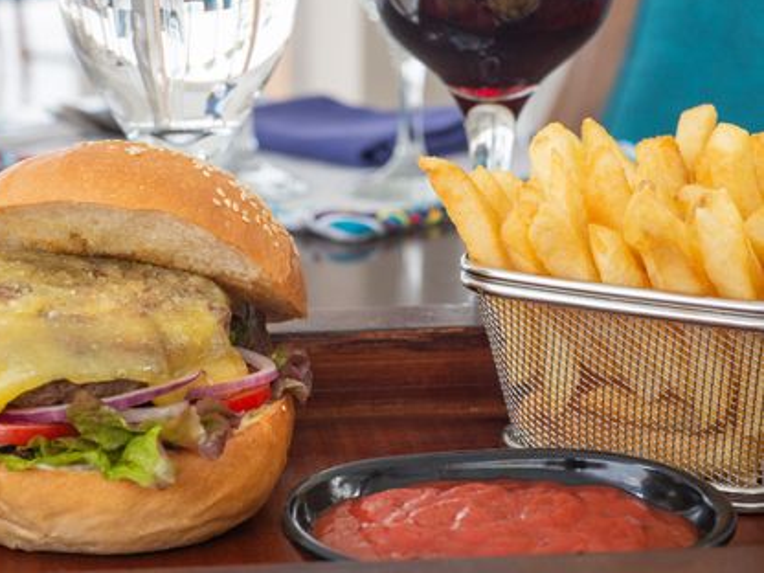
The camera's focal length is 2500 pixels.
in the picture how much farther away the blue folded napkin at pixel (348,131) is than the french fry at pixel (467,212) 0.465 m
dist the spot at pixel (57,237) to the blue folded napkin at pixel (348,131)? 0.473 m
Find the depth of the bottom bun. 0.659 m
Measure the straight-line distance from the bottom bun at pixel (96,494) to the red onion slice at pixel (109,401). 0.025 m
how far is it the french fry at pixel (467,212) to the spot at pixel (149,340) 0.100 m
